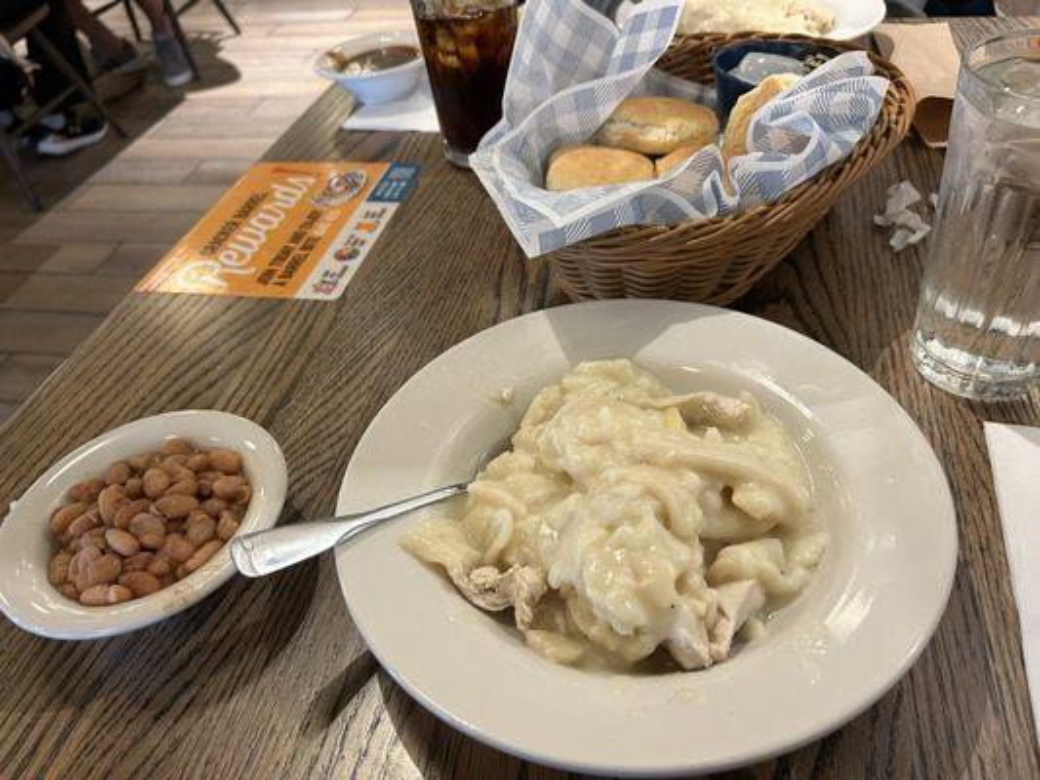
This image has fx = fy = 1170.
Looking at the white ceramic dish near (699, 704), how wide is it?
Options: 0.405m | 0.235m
0.235m
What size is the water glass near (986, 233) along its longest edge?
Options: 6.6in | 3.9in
6.6in
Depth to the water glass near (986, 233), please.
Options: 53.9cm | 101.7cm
53.9cm
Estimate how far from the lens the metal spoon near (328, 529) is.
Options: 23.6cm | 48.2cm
48.2cm
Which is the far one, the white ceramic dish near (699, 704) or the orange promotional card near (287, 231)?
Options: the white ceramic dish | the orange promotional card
the orange promotional card
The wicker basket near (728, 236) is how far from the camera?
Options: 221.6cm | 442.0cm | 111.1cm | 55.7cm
55.7cm
